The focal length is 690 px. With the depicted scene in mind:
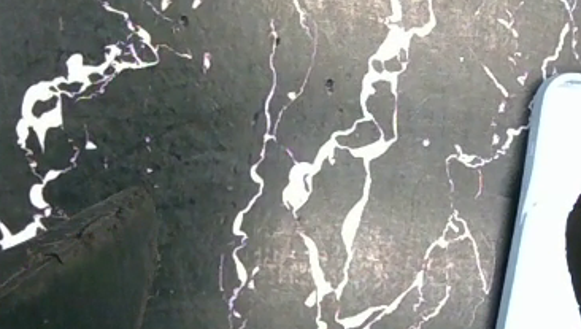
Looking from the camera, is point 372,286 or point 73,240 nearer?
point 73,240

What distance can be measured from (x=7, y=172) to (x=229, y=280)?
0.321 feet

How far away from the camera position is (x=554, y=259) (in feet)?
0.99

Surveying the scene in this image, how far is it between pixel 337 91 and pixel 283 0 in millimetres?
43

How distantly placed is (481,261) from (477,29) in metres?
0.10

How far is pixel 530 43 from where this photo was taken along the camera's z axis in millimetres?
291

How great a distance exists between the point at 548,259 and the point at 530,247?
0.034 ft

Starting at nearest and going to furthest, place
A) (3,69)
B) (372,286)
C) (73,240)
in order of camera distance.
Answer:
(73,240)
(3,69)
(372,286)

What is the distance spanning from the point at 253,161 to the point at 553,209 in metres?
0.14

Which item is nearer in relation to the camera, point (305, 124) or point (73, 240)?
point (73, 240)

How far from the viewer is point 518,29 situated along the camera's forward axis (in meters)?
0.29

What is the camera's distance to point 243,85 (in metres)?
0.28

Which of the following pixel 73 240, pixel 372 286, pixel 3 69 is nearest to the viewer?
pixel 73 240

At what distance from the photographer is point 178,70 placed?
28.3 centimetres

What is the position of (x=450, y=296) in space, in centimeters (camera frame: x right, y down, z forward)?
(7.2, 5.9, 30.4)

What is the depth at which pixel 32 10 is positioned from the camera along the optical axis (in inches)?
10.85

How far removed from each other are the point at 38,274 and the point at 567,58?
0.838ft

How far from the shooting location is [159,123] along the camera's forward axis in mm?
285

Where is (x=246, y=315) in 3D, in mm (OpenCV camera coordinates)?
(-18, 63, 299)

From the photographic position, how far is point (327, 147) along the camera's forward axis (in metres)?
0.29

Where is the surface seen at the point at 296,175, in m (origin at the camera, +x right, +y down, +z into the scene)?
(0.003, 0.004, 0.292)

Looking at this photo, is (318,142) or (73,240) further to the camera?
(318,142)

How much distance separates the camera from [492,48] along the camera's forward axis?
0.29 m
